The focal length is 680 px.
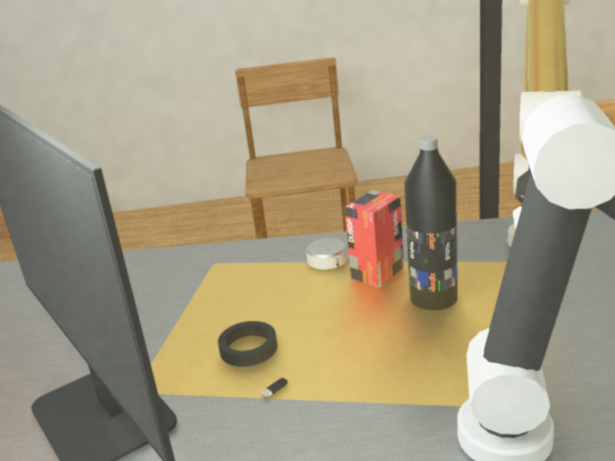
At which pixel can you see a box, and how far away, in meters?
(375,237), 1.266 meters

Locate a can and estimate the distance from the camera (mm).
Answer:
[327,253], 1388 mm

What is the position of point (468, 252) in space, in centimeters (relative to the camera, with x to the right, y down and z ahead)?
(33.4, 4.5, 140.4)

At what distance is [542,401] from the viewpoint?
82.7 cm

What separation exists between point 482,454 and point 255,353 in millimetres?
408

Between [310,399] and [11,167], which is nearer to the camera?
[11,167]

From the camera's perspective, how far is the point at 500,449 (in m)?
0.865

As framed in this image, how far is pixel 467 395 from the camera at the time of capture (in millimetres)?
1013

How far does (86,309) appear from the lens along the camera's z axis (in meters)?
0.857

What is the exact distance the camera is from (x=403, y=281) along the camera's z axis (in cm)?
132.6

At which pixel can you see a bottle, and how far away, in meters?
(432, 229), 1.153 meters

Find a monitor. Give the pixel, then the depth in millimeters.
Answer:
(77,293), 871 millimeters

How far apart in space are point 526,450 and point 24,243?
80.5 cm

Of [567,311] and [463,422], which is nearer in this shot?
[463,422]

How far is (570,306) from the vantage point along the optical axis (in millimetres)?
1190

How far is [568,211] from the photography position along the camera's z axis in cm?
73.0

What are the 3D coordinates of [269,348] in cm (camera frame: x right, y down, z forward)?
(-6.4, 19.8, 114.1)

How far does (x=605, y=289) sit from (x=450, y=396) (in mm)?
412

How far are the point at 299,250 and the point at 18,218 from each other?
24.33 inches

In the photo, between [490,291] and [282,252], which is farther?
[282,252]

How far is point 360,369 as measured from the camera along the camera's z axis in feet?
3.593
